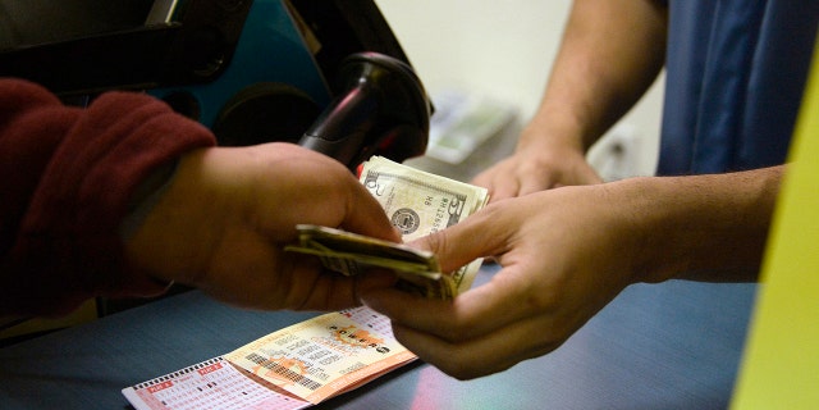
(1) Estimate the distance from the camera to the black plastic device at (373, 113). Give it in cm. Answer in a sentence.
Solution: The distance between the lens and the black plastic device at (373, 113) is 99.8cm.
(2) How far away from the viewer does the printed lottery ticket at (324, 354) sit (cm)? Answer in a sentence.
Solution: The depth of the printed lottery ticket at (324, 354) is 90.1cm.
